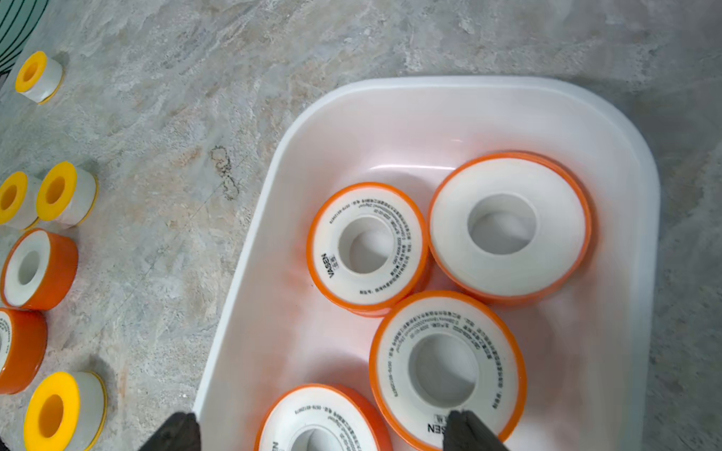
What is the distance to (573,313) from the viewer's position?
0.186 metres

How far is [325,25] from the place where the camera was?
0.302 m

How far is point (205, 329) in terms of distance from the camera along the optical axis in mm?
249

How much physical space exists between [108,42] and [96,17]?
0.229 ft

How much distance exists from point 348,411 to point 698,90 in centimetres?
23.4

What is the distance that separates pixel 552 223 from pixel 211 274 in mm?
220

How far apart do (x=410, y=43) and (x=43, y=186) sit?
0.375 m

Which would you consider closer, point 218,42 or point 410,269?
point 410,269

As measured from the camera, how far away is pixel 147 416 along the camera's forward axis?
0.243 metres

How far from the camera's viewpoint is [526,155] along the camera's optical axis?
18.8 centimetres

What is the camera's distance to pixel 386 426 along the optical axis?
7.51 inches

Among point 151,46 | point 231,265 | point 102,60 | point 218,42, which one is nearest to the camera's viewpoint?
point 231,265

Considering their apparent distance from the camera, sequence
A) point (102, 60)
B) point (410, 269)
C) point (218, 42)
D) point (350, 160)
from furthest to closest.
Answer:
point (102, 60)
point (218, 42)
point (350, 160)
point (410, 269)

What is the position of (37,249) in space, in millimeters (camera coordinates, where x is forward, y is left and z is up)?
(305, 310, -22)

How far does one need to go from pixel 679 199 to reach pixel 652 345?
0.067 meters

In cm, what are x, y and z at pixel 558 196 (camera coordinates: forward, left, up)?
(17.8, -8.9, 1.2)

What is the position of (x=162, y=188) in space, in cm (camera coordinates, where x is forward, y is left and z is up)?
(30.4, 18.0, 3.1)

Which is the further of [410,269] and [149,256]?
[149,256]

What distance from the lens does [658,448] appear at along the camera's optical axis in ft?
0.552

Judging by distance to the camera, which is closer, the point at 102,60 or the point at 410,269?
the point at 410,269

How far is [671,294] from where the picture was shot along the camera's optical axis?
18.4 cm

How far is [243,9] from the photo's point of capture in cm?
34.1

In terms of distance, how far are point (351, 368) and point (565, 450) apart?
103 millimetres
